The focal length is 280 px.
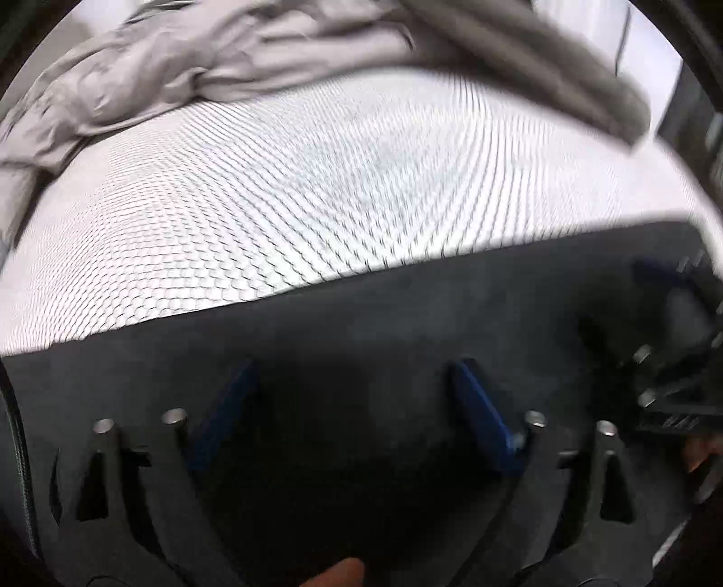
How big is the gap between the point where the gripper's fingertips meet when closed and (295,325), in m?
0.037

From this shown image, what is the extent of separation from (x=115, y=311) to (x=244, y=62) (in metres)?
0.411

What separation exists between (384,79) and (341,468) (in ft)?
1.640

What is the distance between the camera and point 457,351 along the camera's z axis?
136mm

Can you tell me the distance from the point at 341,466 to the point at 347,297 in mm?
88

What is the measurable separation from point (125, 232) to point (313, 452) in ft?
0.819

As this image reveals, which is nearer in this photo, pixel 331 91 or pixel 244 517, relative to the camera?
pixel 244 517

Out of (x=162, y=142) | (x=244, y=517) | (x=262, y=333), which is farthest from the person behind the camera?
(x=162, y=142)

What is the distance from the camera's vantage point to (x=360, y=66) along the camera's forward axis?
13.25 inches

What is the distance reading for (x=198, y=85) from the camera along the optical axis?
12.81 inches

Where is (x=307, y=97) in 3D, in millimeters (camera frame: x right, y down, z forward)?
(-67, -279, 330)

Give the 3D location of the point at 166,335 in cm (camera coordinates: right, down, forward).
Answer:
(-11.2, 2.7, 13.9)

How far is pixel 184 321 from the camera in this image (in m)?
0.145

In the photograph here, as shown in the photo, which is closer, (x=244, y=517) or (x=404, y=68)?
(x=244, y=517)

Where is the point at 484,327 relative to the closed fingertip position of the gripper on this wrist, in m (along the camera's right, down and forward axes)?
(0.073, -0.014, 0.013)

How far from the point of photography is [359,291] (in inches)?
6.14

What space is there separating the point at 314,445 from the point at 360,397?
3.1 centimetres

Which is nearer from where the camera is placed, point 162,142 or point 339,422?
point 339,422

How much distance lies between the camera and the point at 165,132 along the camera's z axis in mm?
309

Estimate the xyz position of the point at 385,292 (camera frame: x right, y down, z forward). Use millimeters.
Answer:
(17, 1, 156)

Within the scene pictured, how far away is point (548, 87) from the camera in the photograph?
286 mm

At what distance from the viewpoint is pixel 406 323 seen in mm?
145

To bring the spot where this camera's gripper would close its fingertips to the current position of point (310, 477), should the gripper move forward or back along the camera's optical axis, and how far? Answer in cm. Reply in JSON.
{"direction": "back", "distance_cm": 2.9}

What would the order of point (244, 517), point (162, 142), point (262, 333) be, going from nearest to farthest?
point (244, 517) → point (262, 333) → point (162, 142)

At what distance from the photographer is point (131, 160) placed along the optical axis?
0.269 metres

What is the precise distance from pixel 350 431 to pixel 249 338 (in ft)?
0.230

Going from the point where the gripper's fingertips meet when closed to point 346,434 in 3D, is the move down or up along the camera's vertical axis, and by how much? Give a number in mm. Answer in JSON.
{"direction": "down", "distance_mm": 30}
